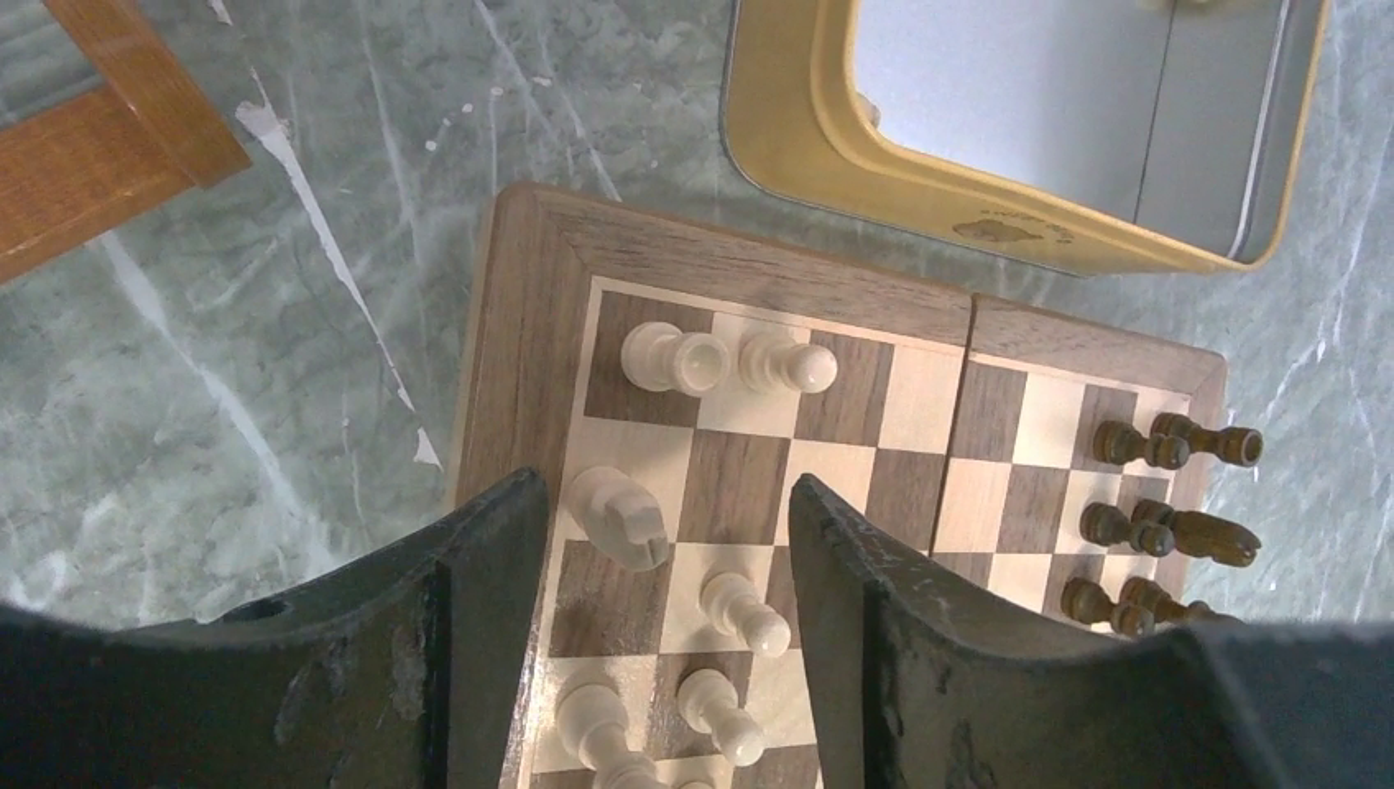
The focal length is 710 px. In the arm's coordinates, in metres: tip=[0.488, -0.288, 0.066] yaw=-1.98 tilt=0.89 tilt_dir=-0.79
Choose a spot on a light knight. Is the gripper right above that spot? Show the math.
Light knight: pixel (622, 515)
Where the gripper would land: (618, 458)
Error right in the image ≈ -0.007 m
Error up in the image ≈ -0.009 m
Image right, in the arm's axes = (cos(yaw), sin(yaw)) = (cos(-1.98), sin(-1.98)) = (-0.398, -0.917)
Image up, in the arm's axes = (-sin(yaw), cos(yaw)) = (0.917, -0.398)
Move = error right · image right + error up · image up = -0.007 · (-0.398, -0.917) + (-0.009) · (0.917, -0.398) = (-0.005, 0.010) m
New position = tip + move = (0.488, -0.288) + (-0.005, 0.010) = (0.483, -0.278) m
Distance to move = √((-0.005)² + 0.010²) = 0.011 m
Lined up (within 0.02 m)? 0.011 < 0.02, so yes
